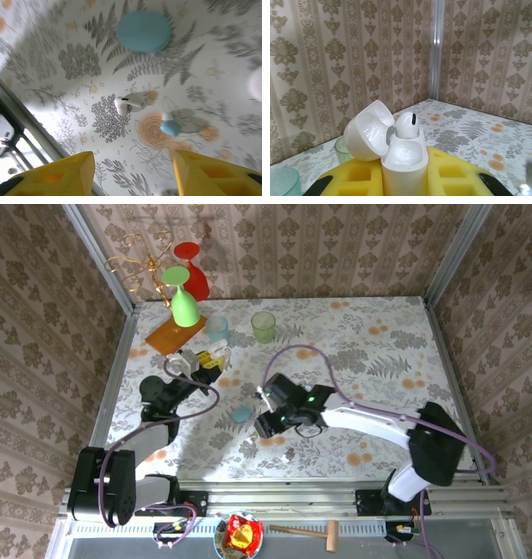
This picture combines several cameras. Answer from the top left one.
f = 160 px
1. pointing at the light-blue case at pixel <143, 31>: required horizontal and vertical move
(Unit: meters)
Right: 0.011 metres / up: 0.064 metres
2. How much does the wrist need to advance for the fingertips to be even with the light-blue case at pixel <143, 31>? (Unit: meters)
0.112 metres
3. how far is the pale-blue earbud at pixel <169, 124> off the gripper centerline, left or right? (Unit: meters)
Right: 0.039 metres
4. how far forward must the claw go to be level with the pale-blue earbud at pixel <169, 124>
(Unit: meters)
0.074 metres
